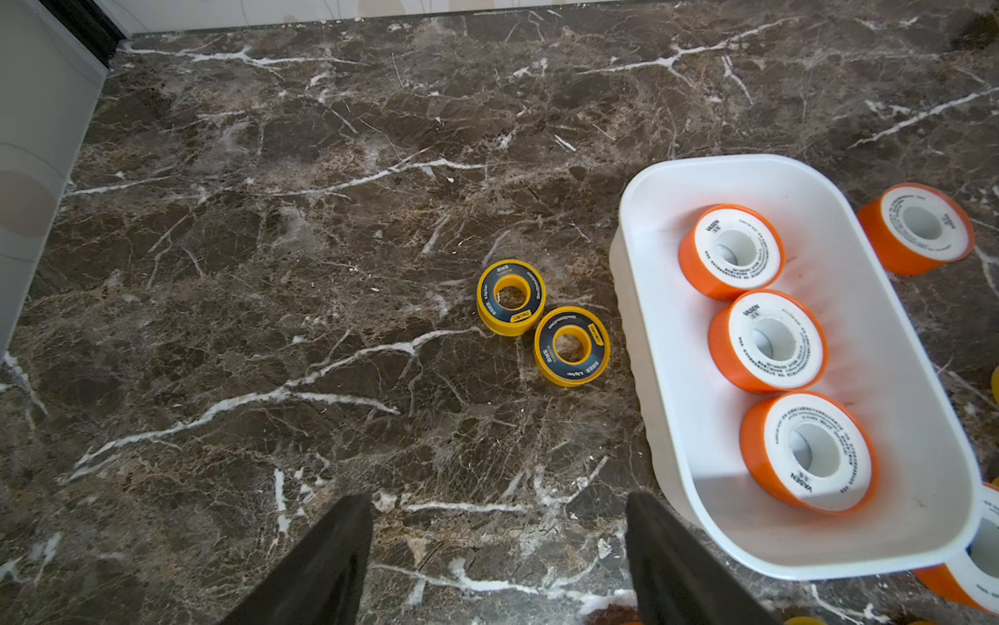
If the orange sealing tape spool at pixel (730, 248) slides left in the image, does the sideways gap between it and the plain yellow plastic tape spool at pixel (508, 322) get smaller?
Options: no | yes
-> yes
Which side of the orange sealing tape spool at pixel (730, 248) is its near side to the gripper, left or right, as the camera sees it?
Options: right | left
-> left
